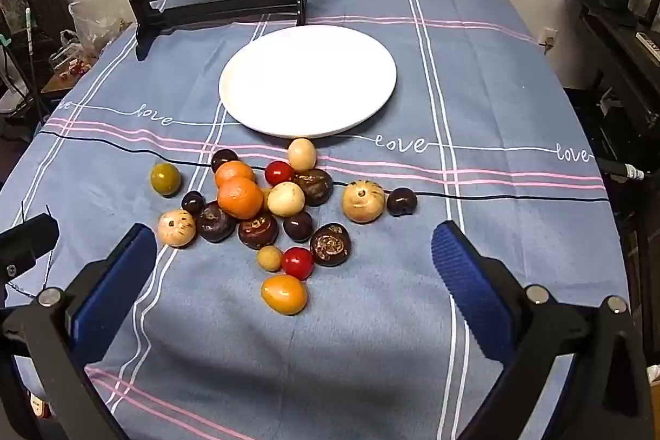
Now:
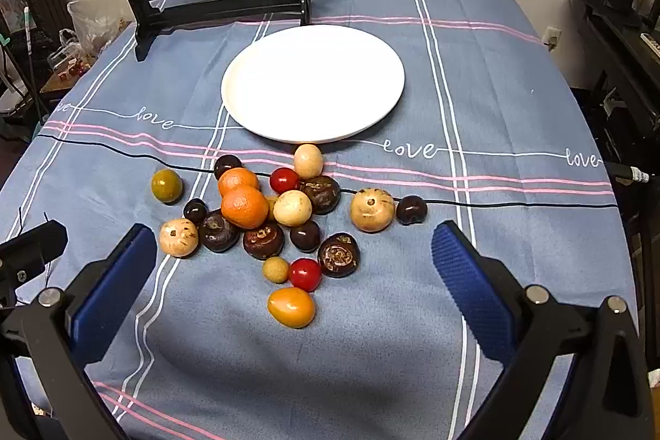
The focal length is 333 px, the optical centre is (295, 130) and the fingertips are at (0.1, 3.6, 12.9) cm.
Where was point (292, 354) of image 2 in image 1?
[284, 341]
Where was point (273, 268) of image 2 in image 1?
[266, 256]
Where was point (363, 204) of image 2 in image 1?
[354, 195]
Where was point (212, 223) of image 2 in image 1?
[208, 214]
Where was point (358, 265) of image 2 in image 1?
[349, 254]
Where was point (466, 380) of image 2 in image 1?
[455, 369]
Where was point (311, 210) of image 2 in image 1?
[303, 201]
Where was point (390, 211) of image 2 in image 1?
[381, 202]
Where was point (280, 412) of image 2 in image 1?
[272, 398]
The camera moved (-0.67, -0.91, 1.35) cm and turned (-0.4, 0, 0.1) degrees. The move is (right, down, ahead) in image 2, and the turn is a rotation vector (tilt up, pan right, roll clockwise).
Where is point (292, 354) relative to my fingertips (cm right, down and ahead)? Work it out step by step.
Match in image 1: (284, 341)
Lens distortion: too large to triangulate
Depth ≈ 24.7 cm
Right of the camera ≈ -0.2 cm
Down from the camera ≈ 20.0 cm
From the fingertips = (right, down, depth) - fingertips = (-0.2, 20.0, 24.7) - (0.1, 3.6, 12.9) = (-0.3, 16.4, 11.8) cm
If I closed now, would that point be between the fingertips? no
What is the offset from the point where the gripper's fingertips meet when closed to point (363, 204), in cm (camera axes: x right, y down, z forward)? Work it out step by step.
Match in image 1: (354, 195)
Lens distortion: small
Without the rotation = (354, 195) rotated by (0.4, 0, -0.1) degrees = (354, 192)
Parallax in y = 192 - 204 = -12 px
Pixels from centre = 192 - 130 = 62 px
Depth = (focal length · move down - pixels from centre · move ahead) / parallax = (333 · (-0.91) - 62 · 1.35) / (-12) = (-303.03 - 83.7) / (-12) = -386.73 / (-12) = 32.2 cm
Right of the camera ≈ 6.8 cm
Down from the camera ≈ 7.4 cm
From the fingertips = (right, down, depth) - fingertips = (6.8, 7.4, 32.2) - (0.1, 3.6, 12.9) = (6.7, 3.8, 19.3) cm
If I closed now, would that point be between the fingertips? no
